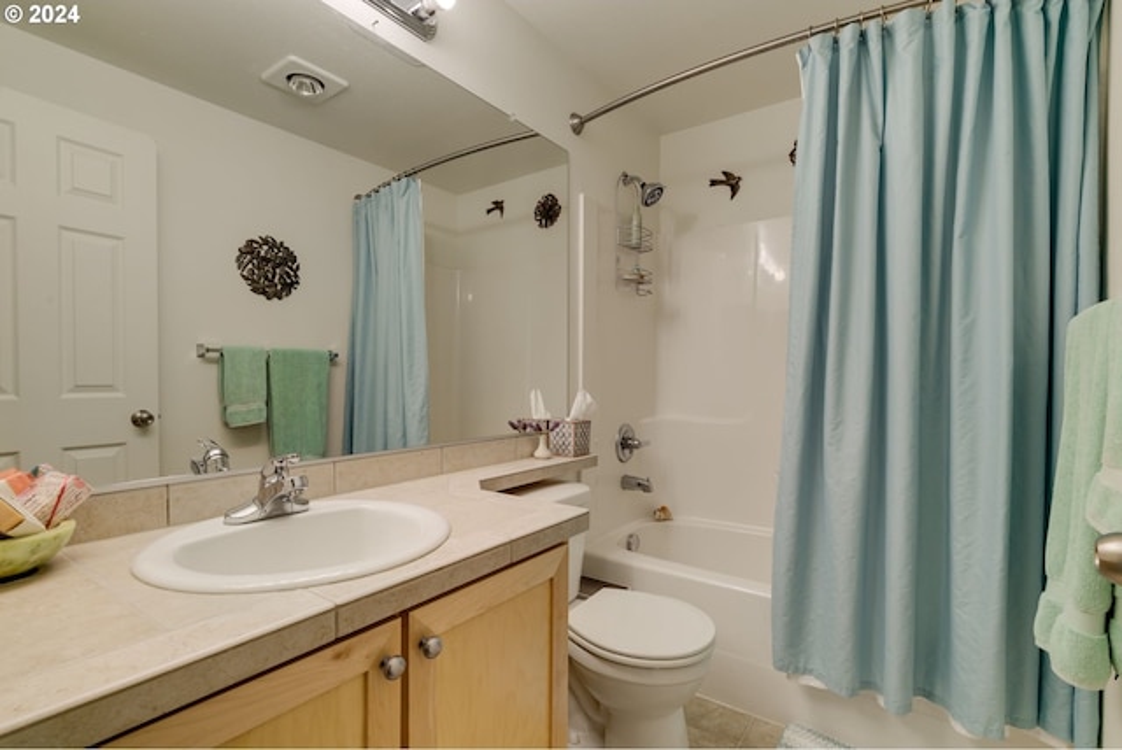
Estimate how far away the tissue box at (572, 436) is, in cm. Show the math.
Opposite edges: (549, 438), (591, 438)
Real span ≈ 14.8 cm
Span in pixels = 591 - 549 = 42 px
Focal length ≈ 490 px
Distance = focal length · real span / span in pixels = 490 · 14.8 / 42 = 172.7 cm
